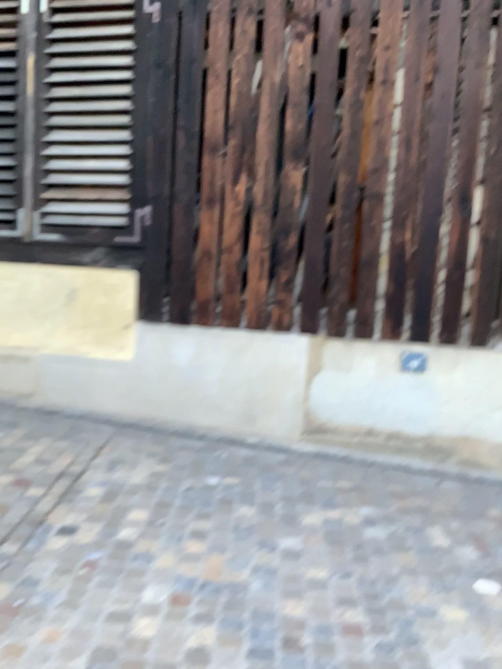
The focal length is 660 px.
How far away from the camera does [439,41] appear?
390 cm

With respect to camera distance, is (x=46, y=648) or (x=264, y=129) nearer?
(x=46, y=648)

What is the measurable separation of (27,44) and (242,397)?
2.68 meters

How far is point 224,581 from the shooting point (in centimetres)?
262

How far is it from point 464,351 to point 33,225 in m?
2.90

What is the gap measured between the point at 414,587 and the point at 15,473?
2012mm

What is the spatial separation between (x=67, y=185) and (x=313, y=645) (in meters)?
3.25

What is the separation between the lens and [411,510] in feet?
11.4

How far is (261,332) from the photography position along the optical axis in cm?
427

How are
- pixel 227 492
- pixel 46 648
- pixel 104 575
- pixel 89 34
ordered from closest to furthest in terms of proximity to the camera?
pixel 46 648 < pixel 104 575 < pixel 227 492 < pixel 89 34

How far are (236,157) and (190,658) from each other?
9.70ft

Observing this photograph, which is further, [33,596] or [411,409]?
[411,409]

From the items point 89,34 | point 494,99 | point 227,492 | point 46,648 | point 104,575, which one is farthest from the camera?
point 89,34

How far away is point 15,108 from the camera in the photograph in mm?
4351

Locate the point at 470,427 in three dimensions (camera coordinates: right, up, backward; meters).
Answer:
(1.37, -0.58, -4.14)

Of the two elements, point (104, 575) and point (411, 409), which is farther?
point (411, 409)

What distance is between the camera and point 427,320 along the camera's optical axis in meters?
4.10

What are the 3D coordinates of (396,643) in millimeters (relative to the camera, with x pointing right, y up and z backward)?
(504, -1070, -2310)

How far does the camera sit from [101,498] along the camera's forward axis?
3250 millimetres

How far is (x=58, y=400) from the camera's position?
4549 millimetres

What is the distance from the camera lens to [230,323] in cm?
429

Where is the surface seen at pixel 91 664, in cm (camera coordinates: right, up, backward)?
(-49, -103, -208)

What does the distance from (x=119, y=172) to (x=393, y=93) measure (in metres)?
1.79
